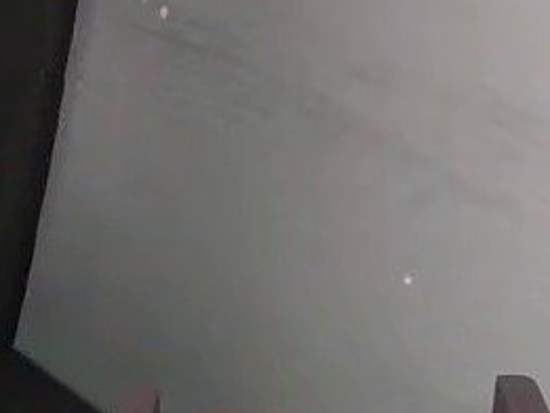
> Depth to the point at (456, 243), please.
~0.704 m
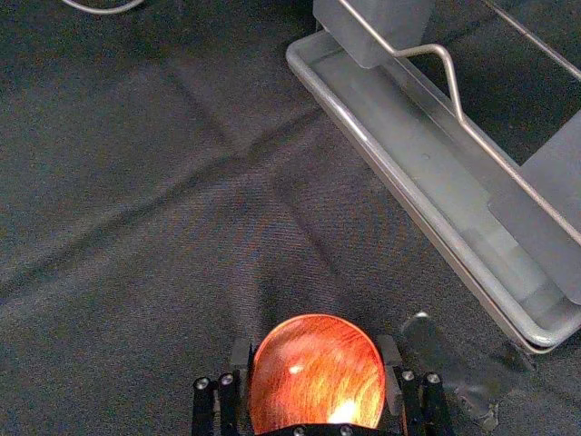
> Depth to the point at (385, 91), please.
~0.244 m
